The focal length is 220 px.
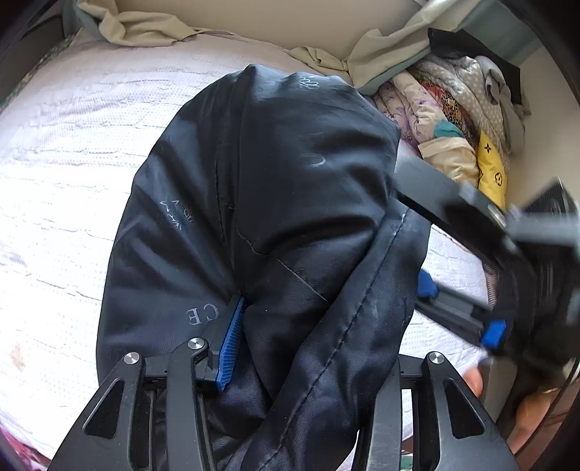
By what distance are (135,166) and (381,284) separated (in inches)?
13.26

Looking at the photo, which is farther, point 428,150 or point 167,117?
point 428,150

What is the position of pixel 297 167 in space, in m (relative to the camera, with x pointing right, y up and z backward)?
(0.006, 0.034, -0.092)

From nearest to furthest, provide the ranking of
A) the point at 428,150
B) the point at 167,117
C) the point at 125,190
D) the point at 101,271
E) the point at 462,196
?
1. the point at 462,196
2. the point at 101,271
3. the point at 125,190
4. the point at 167,117
5. the point at 428,150

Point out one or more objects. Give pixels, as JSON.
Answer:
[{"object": "black padded jacket", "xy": [283, 202]}, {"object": "white quilted bed", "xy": [65, 188]}]

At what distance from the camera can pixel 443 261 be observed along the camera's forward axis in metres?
0.402

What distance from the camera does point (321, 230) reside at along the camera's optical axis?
88 millimetres

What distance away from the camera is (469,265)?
17.34 inches

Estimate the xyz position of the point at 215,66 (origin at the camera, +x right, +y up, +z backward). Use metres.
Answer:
(-0.175, 0.459, -0.413)

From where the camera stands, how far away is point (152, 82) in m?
0.324

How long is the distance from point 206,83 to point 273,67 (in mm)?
253

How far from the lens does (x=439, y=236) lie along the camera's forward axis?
1.430ft

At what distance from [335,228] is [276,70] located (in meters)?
0.653

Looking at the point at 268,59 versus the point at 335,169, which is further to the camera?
the point at 268,59

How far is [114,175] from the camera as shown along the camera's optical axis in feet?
0.784

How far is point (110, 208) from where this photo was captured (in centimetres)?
22.4

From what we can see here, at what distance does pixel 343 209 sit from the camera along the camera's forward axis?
8.6cm

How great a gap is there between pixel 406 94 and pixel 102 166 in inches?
31.58
